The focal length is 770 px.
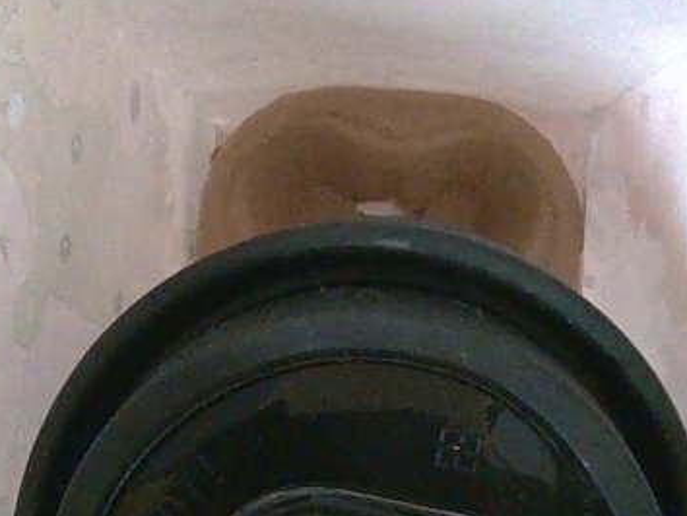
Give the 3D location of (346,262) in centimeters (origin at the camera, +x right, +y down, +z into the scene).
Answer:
(0.0, 0.1, 8.7)

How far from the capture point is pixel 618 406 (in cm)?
8.9

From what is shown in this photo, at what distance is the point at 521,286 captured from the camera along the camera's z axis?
0.286 ft

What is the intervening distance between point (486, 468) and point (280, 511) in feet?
0.070

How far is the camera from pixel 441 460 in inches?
3.03

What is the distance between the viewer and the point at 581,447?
7.5 cm

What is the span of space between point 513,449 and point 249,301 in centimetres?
3.4

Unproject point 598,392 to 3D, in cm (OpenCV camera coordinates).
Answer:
(3.0, 1.6, 8.9)

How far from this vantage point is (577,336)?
8.8 centimetres

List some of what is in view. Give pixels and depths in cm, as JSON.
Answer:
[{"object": "black-lidded coffee cup", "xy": [361, 509], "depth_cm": 7.5}]

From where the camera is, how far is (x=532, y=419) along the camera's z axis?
0.076 meters

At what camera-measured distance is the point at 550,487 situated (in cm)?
7.6

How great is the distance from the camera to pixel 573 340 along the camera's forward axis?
8.9cm
